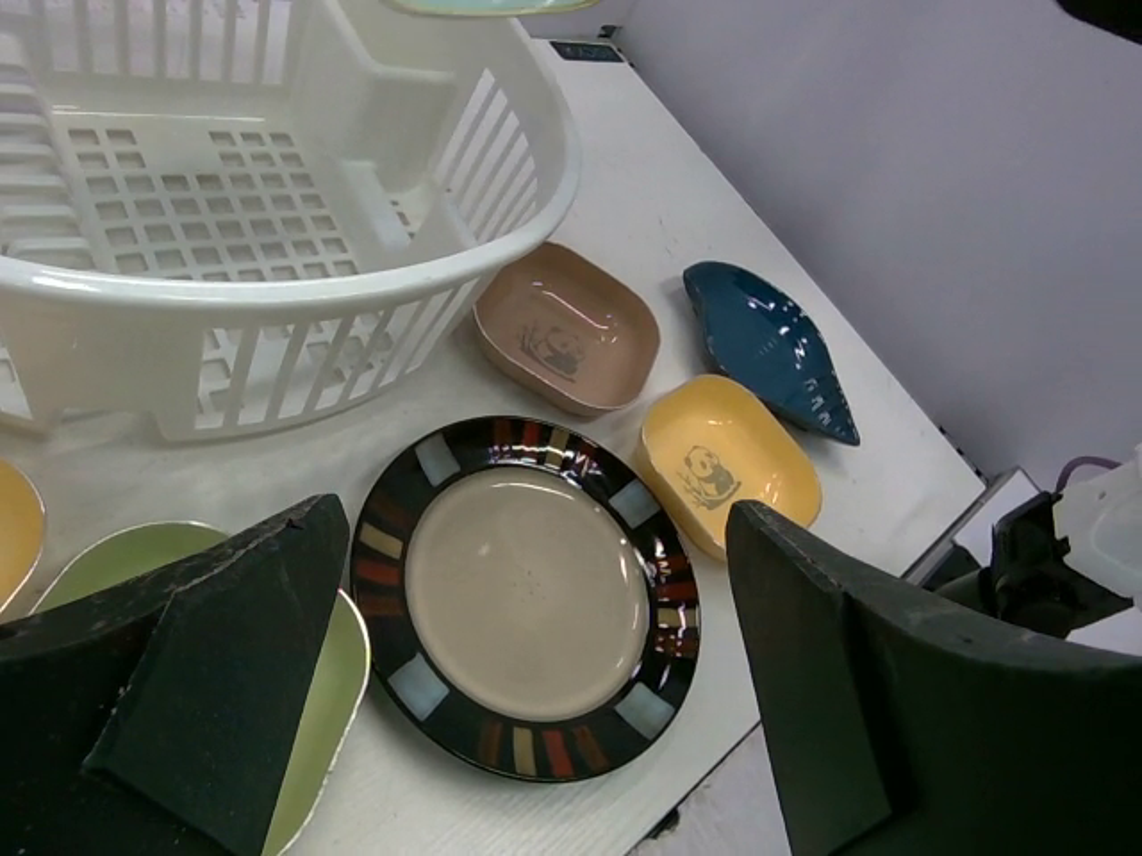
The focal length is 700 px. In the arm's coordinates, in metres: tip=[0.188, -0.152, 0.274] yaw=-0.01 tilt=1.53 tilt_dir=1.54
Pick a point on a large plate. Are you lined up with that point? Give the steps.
Large plate: at (518, 732)
Where the gripper would land, going straight down: (326, 745)
Offset right in the image ≈ 0.100 m
Offset up in the image ≈ 0.020 m
Image right, in the arm's axes = (cos(yaw), sin(yaw)) = (cos(-0.01), sin(-0.01)) = (1.000, -0.010)
Image up, in the arm's axes = (-sin(yaw), cos(yaw)) = (0.010, 1.000)
Move = offset right * image right + offset up * image up = 0.100 * (1.000, -0.010) + 0.020 * (0.010, 1.000) = (0.100, 0.019) m
Target = tip + move = (0.188, -0.152) + (0.100, 0.019) = (0.288, -0.133) m
Distance to move = sqrt(0.100^2 + 0.019^2) = 0.102 m
Lined up (within 0.02 m)? 0.102 >= 0.02, so no
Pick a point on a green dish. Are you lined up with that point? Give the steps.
Green dish: at (145, 548)
Where the gripper would land, going straight down: (326, 745)
Offset right in the image ≈ -0.100 m
Offset up in the image ≈ 0.078 m
Image right, in the arm's axes = (cos(yaw), sin(yaw)) = (cos(-0.01), sin(-0.01)) = (1.000, -0.010)
Image up, in the arm's axes = (-sin(yaw), cos(yaw)) = (0.010, 1.000)
Move = offset right * image right + offset up * image up = -0.100 * (1.000, -0.010) + 0.078 * (0.010, 1.000) = (-0.099, 0.079) m
Target = tip + move = (0.188, -0.152) + (-0.099, 0.079) = (0.089, -0.073) m
Distance to move = sqrt((-0.099)^2 + 0.079^2) = 0.127 m
Lined up (within 0.02 m)? 0.127 >= 0.02, so no
